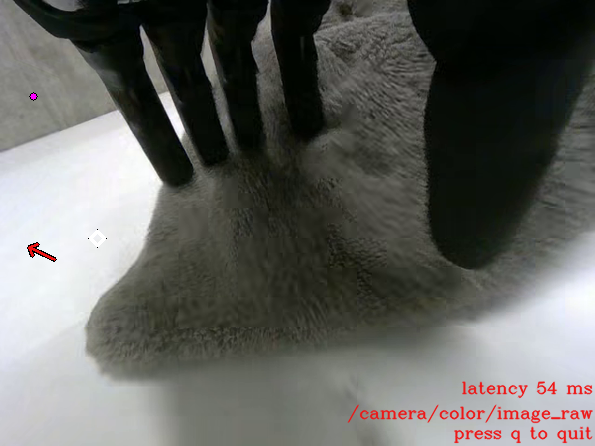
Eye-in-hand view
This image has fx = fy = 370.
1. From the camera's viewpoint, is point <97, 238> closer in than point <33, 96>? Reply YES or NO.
YES
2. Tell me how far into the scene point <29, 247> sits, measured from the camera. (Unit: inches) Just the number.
10.2
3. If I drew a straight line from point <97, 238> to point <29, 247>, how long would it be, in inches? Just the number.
2.2
